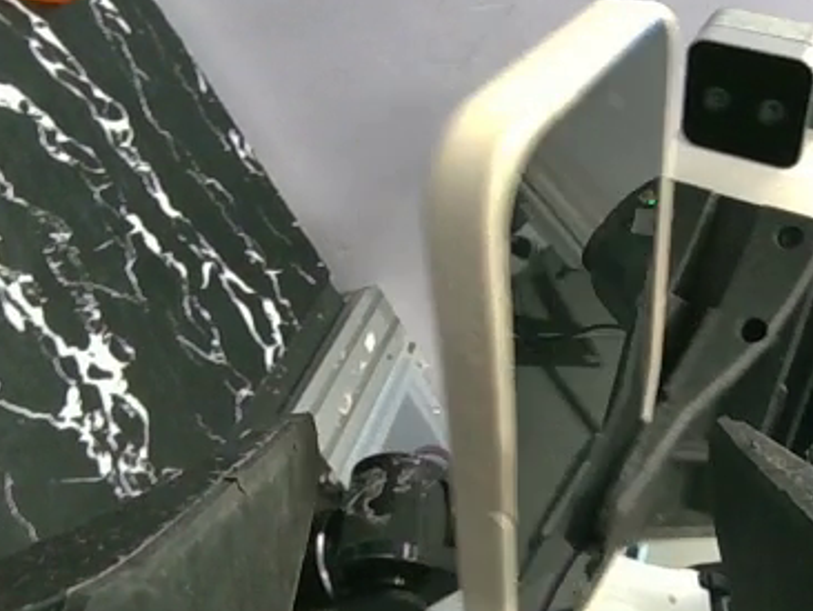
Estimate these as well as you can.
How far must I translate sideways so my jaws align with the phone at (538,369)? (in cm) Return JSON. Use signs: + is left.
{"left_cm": -0.5}
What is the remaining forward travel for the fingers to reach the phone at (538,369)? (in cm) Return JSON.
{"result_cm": 1.0}
